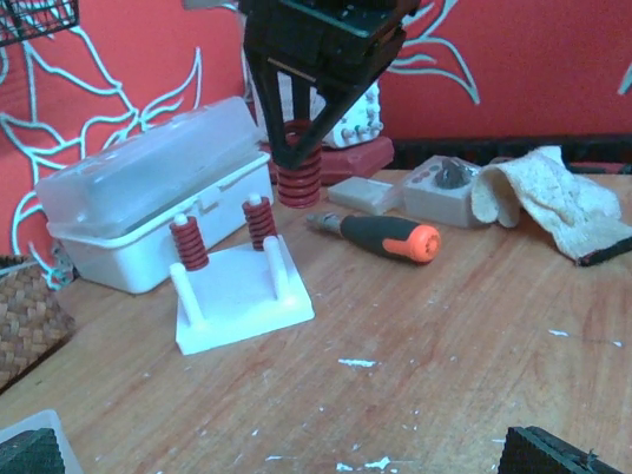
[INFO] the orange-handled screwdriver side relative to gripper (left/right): right
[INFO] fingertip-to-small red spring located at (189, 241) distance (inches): 16.0
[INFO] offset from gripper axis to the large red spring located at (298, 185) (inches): right by 0.4, up by 0.1
